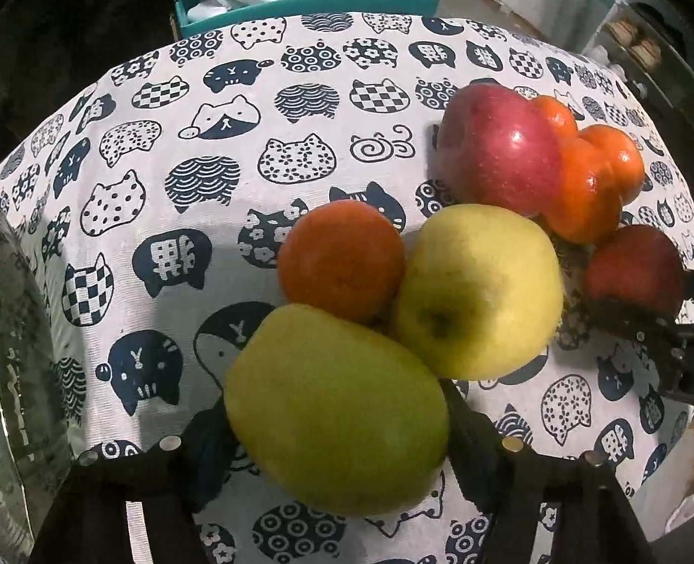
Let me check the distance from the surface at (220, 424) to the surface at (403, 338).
6.4 centimeters
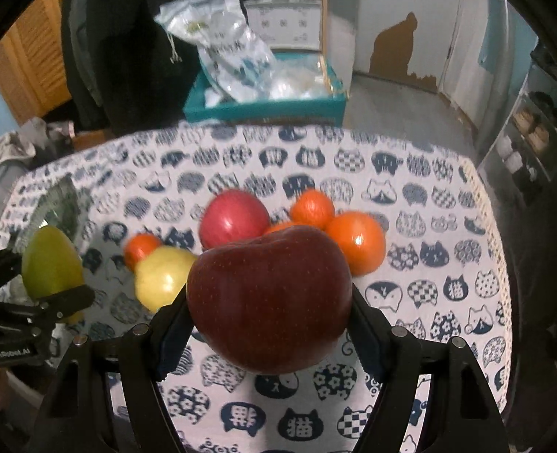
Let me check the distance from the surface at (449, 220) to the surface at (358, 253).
16.8 centimeters
